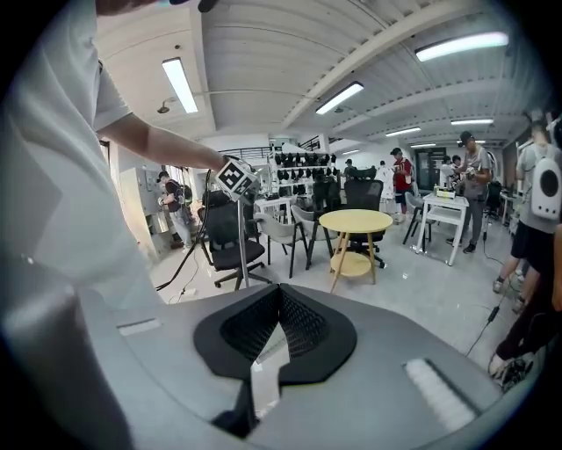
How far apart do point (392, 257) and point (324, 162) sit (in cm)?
311.2

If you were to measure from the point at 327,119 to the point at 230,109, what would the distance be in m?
2.657

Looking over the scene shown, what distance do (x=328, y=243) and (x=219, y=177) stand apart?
1.313m

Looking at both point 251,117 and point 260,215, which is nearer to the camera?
point 260,215

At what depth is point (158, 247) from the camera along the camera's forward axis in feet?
6.801

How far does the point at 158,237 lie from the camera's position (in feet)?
7.072

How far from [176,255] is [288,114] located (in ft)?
13.832

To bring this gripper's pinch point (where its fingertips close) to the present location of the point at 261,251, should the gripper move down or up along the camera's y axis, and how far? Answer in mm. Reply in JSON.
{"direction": "down", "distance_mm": 253}

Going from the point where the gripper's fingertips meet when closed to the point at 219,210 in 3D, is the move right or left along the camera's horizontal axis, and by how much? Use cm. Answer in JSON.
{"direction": "left", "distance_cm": 74.5}

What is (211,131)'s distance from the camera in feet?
9.135

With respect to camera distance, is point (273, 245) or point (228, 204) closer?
point (228, 204)

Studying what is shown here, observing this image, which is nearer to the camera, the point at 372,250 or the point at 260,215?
the point at 372,250

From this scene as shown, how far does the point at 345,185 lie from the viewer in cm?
169.2

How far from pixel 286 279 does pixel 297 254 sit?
54.6cm

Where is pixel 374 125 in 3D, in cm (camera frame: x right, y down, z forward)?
(311.4, -316.6, 334.2)

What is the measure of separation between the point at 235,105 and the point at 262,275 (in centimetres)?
323.1

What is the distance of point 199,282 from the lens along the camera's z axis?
1.472m

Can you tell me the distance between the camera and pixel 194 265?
6.107 feet

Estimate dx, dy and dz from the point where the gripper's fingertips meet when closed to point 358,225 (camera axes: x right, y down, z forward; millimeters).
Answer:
(554, -14, 757)

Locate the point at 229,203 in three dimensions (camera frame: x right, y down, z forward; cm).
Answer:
(-65.8, -21.0, 162.3)

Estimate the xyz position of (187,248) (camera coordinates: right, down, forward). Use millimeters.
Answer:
(-2056, 622, 2532)

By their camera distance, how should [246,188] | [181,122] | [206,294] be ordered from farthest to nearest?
[181,122] → [206,294] → [246,188]

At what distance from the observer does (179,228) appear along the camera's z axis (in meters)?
2.422

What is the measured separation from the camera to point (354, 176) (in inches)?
63.18

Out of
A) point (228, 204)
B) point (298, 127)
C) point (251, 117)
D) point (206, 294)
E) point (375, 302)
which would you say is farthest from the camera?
point (298, 127)

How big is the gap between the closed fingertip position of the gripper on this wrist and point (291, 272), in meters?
1.451

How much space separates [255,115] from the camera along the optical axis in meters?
2.769
